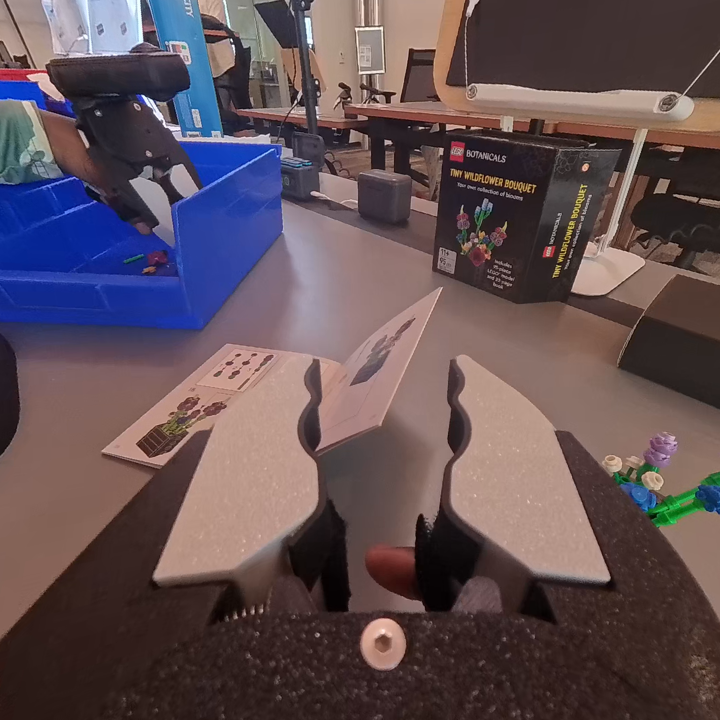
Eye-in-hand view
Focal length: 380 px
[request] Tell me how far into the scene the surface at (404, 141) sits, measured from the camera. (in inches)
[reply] 84 inches
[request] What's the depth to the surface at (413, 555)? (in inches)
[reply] 6 inches
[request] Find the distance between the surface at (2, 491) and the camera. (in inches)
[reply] 8 inches
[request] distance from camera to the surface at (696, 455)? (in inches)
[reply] 8 inches
